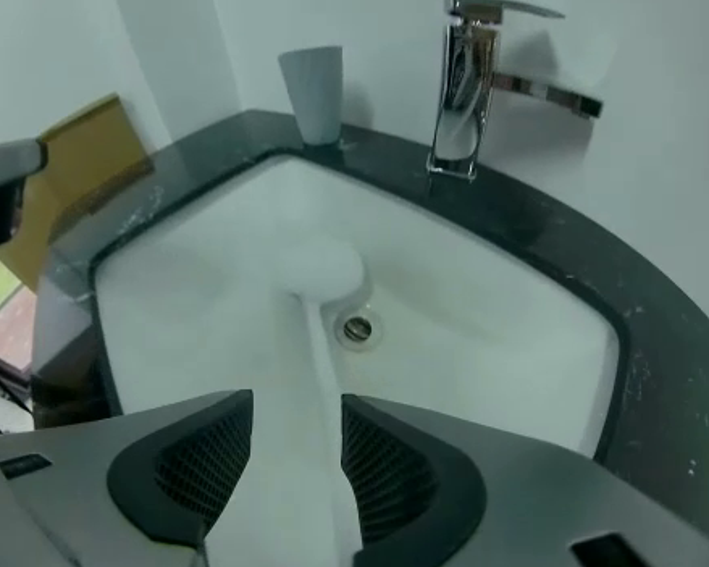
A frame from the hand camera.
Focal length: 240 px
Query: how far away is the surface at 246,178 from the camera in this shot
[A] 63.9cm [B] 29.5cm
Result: B
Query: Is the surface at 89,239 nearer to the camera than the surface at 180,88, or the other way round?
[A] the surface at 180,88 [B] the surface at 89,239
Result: B
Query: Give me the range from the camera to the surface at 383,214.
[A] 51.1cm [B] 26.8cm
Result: B
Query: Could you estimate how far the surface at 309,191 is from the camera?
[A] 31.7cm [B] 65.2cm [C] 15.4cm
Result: A
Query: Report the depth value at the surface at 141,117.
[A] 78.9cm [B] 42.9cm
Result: B
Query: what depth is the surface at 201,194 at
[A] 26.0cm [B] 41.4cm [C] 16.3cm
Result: A
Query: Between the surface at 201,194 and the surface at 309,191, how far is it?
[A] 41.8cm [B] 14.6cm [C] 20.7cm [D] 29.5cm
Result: B
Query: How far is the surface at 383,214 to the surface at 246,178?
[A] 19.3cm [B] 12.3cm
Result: A
